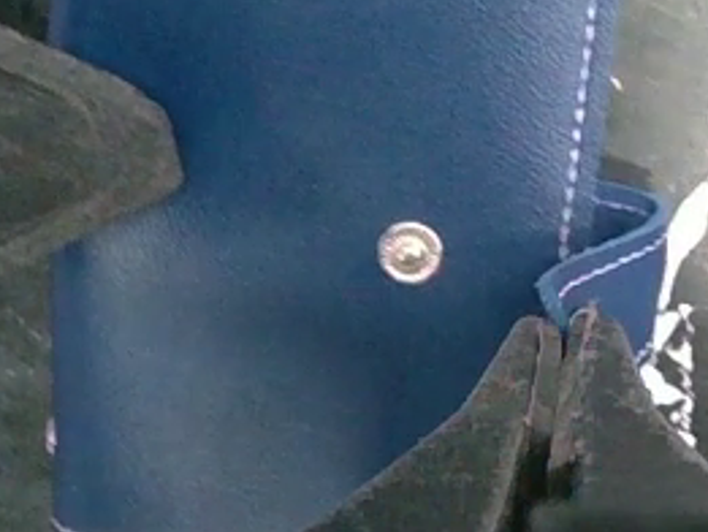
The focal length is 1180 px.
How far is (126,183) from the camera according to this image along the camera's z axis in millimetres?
166

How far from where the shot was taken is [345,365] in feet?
0.593

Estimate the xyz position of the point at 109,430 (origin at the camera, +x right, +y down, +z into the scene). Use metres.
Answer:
(-0.035, 0.024, 0.191)

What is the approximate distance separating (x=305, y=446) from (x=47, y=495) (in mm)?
50

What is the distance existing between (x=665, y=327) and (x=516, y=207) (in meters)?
0.036

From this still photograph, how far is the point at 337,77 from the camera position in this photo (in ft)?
0.549

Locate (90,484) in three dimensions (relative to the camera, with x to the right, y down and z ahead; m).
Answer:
(-0.039, 0.033, 0.196)

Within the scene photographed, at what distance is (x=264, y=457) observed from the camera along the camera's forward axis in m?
0.188

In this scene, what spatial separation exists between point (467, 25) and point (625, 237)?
37 mm

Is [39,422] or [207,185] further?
[39,422]

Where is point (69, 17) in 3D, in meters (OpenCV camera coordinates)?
(-0.038, -0.034, 0.173)

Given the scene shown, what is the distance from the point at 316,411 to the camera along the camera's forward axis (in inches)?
7.25

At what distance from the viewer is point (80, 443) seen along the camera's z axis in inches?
7.66

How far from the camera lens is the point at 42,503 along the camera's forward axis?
8.32 inches

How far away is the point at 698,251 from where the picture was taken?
18.0cm

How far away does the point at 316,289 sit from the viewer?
178 millimetres

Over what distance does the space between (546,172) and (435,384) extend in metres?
0.037

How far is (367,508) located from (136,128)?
89mm
